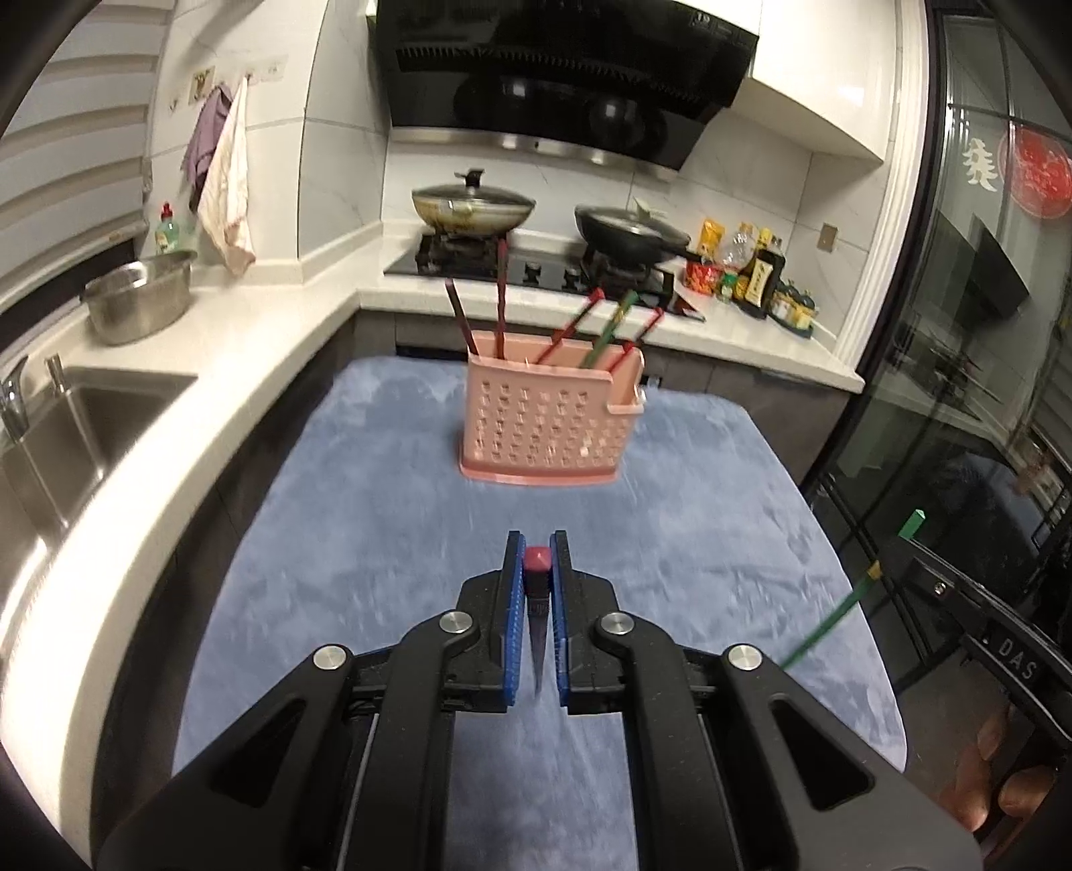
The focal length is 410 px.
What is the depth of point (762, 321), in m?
1.09
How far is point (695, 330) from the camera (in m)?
0.85
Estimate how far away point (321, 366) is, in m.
0.63
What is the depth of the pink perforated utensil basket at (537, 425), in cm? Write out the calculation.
True size ≈ 18.0 cm
Edges: (466, 405), (637, 419)
Apparent size = √((637 − 466)² + (419 − 405)²) = 172 px
Depth = focal length × true size / apparent size = 410 × 18.0 / 172 = 42.9 cm
